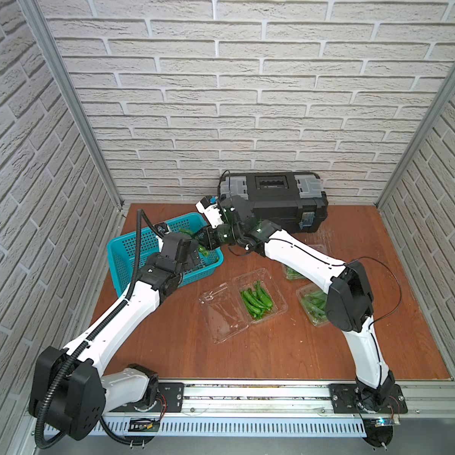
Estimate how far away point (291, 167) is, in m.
1.13
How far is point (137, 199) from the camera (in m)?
1.26
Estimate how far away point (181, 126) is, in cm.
99.1
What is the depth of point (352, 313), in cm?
54.2
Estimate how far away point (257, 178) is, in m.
1.07
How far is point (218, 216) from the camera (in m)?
0.77
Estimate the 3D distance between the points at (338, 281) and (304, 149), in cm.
67.5
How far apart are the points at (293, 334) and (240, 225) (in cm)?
42.8
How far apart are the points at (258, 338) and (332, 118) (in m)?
0.79
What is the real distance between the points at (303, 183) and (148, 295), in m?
0.74
